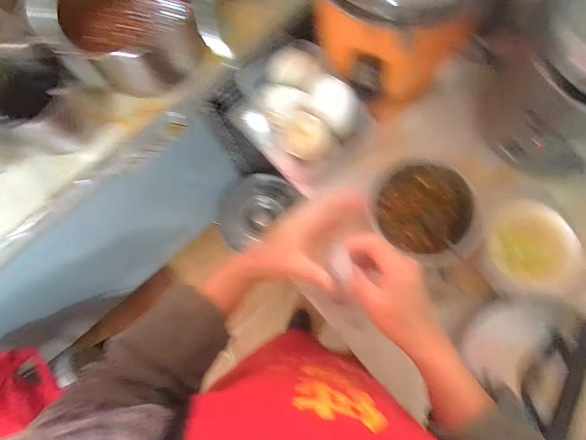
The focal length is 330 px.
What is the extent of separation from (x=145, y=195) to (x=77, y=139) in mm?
463

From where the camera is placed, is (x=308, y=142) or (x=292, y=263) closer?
(x=292, y=263)

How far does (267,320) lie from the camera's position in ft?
4.549

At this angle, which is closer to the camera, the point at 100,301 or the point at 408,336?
the point at 408,336

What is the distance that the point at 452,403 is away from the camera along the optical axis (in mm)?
301

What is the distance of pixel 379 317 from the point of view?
0.322 meters

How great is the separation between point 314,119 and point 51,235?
0.769m

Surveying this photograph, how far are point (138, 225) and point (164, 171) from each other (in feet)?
0.736

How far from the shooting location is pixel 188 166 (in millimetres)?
1283

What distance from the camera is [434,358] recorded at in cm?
30.8

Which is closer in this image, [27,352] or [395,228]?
[395,228]

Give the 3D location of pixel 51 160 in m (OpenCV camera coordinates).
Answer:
(-0.545, -0.135, 0.765)

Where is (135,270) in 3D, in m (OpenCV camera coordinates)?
(-0.627, 0.201, 1.338)

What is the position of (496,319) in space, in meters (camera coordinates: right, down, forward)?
(0.357, 0.174, 0.566)

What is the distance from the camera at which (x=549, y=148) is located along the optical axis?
22.03 inches

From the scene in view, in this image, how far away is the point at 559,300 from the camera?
55.4cm

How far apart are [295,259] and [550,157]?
0.518 meters

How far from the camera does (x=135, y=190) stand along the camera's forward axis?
3.767 ft

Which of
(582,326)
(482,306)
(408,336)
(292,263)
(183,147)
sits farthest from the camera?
(183,147)

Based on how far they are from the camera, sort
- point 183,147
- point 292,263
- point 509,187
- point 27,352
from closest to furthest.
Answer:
point 292,263 → point 509,187 → point 27,352 → point 183,147

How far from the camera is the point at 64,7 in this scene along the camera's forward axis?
63.5cm

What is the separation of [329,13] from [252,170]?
592 mm

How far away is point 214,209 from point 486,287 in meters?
1.112
